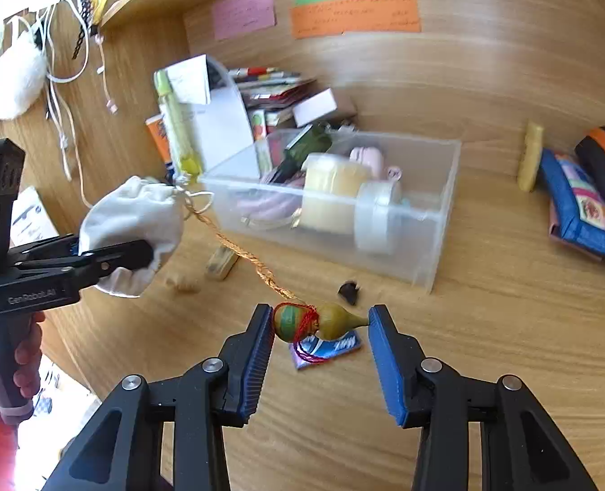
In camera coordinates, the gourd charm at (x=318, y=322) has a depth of 111 mm.
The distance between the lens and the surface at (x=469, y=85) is 294 mm.
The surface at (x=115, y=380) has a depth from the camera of 184 mm.
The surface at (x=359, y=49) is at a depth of 340 mm.
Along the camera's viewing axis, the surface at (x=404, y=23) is 281 mm out.
